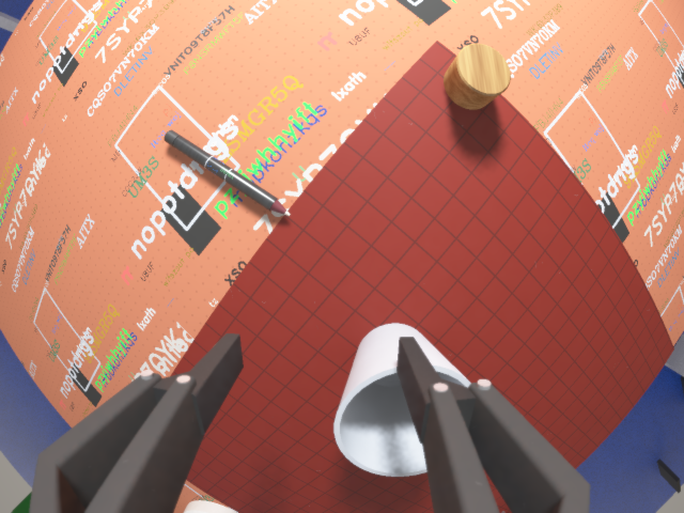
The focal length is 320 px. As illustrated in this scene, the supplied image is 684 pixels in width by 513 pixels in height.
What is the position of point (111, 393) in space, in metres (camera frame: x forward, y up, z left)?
(0.255, -0.146, 0.245)

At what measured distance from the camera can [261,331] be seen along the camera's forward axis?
0.233 m

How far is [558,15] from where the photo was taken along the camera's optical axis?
18.0cm

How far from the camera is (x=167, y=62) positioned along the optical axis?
202 millimetres

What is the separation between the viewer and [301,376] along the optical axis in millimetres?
238

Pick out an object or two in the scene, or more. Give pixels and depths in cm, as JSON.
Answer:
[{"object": "cylinder", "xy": [477, 76], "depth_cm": 16.5}, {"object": "pen", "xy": [224, 172], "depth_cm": 20.5}, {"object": "cup", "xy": [383, 405], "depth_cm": 21.0}]

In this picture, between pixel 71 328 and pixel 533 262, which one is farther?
pixel 71 328

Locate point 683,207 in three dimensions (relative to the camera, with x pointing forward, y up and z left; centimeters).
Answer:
(19.9, 5.3, -37.1)

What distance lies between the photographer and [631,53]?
0.178 m

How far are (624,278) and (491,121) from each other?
19.6 centimetres

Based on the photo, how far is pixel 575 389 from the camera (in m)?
0.233

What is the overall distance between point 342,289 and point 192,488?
304 mm

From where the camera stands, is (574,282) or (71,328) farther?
(71,328)

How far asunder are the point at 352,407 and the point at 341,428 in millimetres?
30

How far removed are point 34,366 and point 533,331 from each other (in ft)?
1.867

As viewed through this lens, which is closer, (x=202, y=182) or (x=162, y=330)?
(x=202, y=182)

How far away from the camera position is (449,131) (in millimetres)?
205

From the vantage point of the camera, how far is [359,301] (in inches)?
8.91
